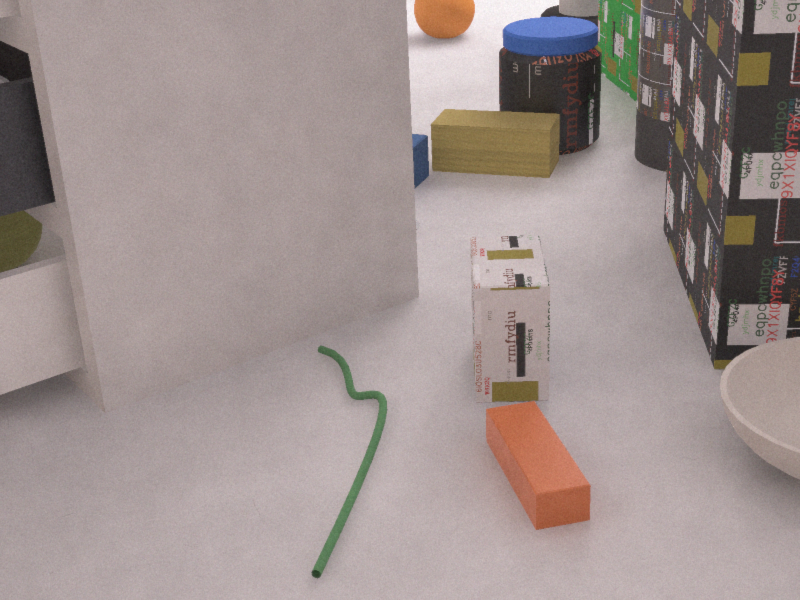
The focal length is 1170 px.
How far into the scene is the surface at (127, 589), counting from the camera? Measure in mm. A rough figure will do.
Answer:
Approx. 485 mm.
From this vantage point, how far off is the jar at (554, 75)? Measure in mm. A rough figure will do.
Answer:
Approx. 914 mm.
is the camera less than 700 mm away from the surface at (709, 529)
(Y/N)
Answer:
Y.
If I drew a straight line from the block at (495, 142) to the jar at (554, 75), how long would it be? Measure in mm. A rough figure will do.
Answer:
Approx. 72 mm.
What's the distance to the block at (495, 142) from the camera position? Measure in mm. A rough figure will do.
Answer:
Approx. 902 mm.
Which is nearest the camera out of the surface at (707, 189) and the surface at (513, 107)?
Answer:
The surface at (707, 189).
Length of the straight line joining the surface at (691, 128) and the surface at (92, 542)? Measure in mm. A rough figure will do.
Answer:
Approx. 405 mm.
